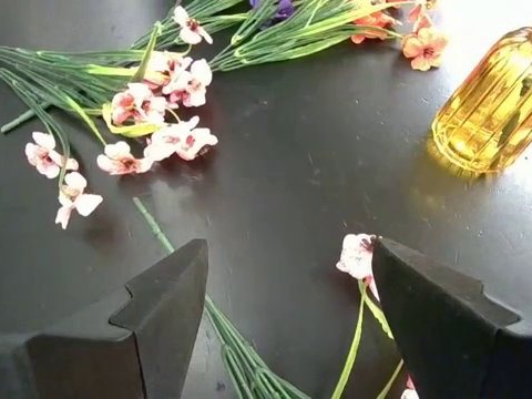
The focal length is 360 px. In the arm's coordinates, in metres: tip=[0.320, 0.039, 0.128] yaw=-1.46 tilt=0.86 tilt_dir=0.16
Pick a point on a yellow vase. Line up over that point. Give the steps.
Yellow vase: at (527, 77)
Spot straight below the gripper: (292, 327)
Error right in the image ≈ 0.136 m
Error up in the image ≈ 0.123 m
Image right, in the arm's axes = (cos(yaw), sin(yaw)) = (cos(-1.46), sin(-1.46)) = (0.111, -0.994)
Image up, in the arm's axes = (-sin(yaw), cos(yaw)) = (0.994, 0.111)
Move = error right × image right + error up × image up = 0.136 × (0.111, -0.994) + 0.123 × (0.994, 0.111) = (0.137, -0.122) m
New position = tip + move = (0.320, 0.039) + (0.137, -0.122) = (0.457, -0.083) m
Length of the move = √(0.137² + (-0.122)²) = 0.183 m
Lined up to begin with (within 0.02 m)? 0.183 ≥ 0.02, so no
